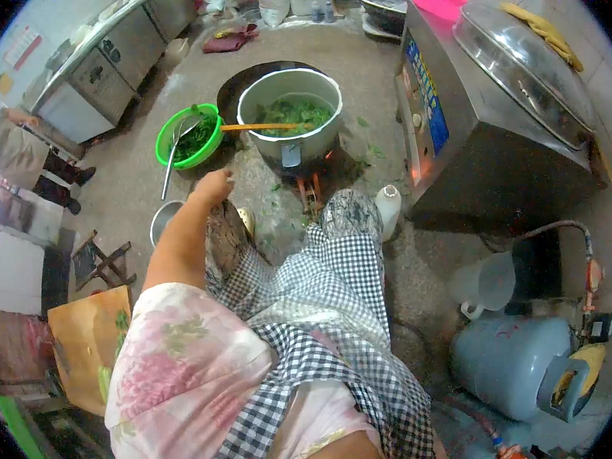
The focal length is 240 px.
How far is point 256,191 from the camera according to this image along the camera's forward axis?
42.63 inches

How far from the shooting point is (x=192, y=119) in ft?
3.16

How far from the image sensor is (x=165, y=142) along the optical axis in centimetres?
95.0

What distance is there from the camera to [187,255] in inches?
11.94

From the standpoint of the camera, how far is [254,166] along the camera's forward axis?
1.09 metres

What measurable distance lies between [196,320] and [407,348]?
87.9 cm

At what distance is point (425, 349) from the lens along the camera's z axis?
2.484 feet

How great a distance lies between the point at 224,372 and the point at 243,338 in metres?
0.05

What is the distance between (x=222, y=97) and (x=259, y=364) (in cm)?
111.0

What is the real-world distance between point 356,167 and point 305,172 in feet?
0.78

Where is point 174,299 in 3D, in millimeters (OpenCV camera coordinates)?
(-131, 69, 201)

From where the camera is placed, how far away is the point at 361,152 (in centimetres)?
102.8

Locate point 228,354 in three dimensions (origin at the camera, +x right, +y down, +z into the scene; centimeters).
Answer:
(-6.6, 10.6, 17.1)

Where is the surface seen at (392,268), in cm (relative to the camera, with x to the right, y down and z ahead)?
(35.7, 16.1, 91.9)

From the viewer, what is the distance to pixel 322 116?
2.736 feet

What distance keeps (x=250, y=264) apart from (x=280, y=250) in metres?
0.45

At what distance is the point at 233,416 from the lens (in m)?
0.11
